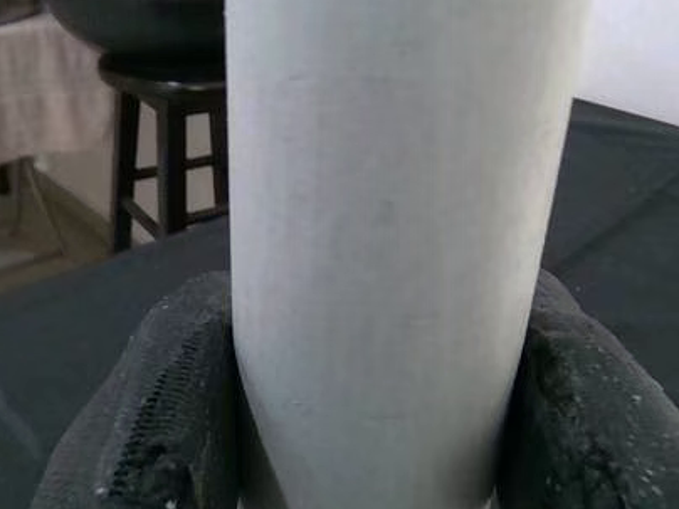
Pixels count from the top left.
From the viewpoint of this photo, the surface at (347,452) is 2.8 in away.
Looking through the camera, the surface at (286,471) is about 2.9 in away.
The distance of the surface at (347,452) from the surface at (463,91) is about 1.5 in.
